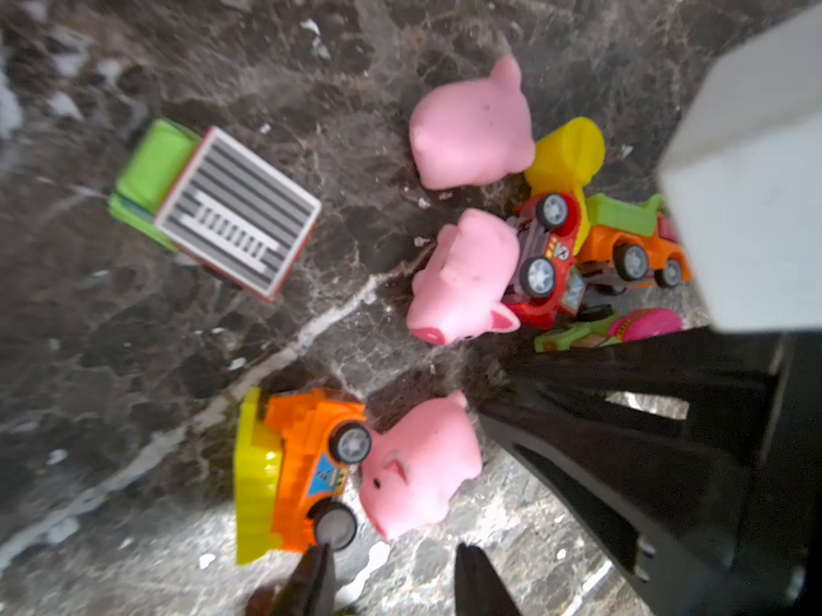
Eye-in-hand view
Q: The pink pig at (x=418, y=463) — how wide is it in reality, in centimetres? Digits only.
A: 4.1
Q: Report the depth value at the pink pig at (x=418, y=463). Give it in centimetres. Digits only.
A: 12.3
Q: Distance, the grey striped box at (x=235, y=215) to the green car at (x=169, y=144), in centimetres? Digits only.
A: 2.3
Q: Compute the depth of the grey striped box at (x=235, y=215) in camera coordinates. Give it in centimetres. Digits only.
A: 9.2
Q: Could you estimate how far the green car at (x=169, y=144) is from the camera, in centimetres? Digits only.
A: 9.3
